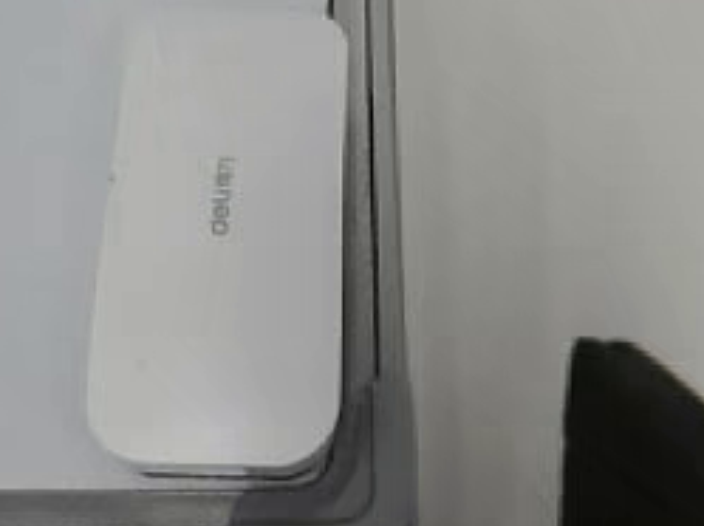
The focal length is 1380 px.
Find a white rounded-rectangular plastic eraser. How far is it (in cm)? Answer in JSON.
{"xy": [216, 369], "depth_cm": 33.4}
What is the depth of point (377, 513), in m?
0.330
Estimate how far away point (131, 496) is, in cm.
34.0
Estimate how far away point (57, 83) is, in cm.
41.5
